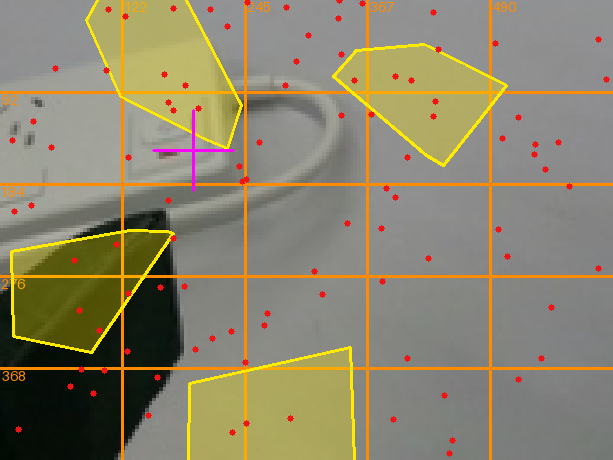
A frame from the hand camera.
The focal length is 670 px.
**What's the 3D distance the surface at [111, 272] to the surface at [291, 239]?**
distance from the surface at [111, 272] to the surface at [291, 239] is roughly 0.154 m

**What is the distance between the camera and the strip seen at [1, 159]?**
The distance between the lens and the strip seen at [1, 159] is 0.254 m.

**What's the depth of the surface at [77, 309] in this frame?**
The range from the camera to the surface at [77, 309] is 0.076 m.

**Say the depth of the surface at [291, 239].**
Measured from the camera, the surface at [291, 239] is 0.235 m away.

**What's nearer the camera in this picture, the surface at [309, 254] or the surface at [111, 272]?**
Measured from the camera, the closer of the surface at [309, 254] and the surface at [111, 272] is the surface at [111, 272].

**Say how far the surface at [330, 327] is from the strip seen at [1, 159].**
distance from the surface at [330, 327] to the strip seen at [1, 159] is roughly 0.135 m

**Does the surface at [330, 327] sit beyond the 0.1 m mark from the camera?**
Yes.

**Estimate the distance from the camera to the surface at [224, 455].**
By my estimate, the surface at [224, 455] is 0.188 m from the camera.

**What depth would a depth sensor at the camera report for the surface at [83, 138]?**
The surface at [83, 138] lies at roughly 0.253 m from the camera.

